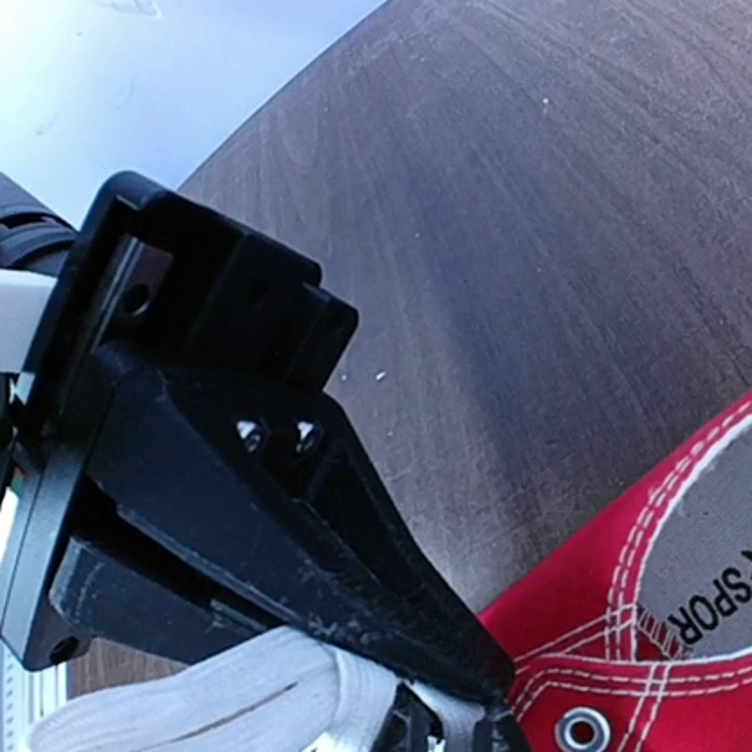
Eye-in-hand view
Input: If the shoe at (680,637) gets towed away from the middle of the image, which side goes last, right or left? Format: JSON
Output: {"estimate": "left"}
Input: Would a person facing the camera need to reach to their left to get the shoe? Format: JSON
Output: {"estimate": "yes"}
